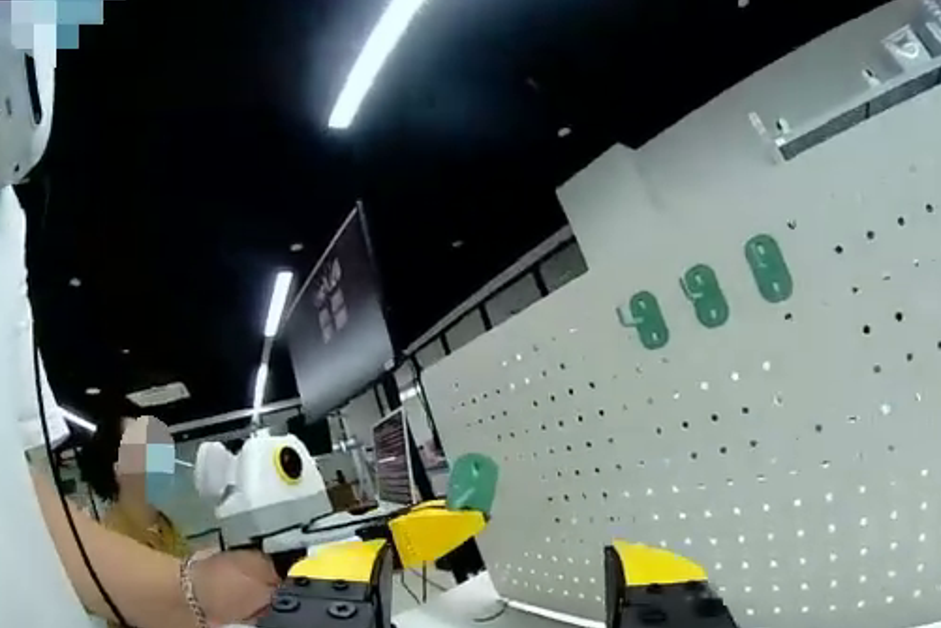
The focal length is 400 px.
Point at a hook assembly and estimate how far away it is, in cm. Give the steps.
Position in the image: (470, 480)
Endpoints: (448, 477), (496, 487)
Apparent span = sqrt((496 - 448)^2 + (487 - 477)^2) = 49 px
True span: about 2.6 cm
Depth = focal length * true span / apparent span = 400 * 2.6 / 49 = 21.2 cm
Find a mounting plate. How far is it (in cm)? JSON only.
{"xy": [804, 444], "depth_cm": 20.3}
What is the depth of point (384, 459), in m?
1.018
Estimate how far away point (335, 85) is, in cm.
156.7
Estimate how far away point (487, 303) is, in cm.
478.3
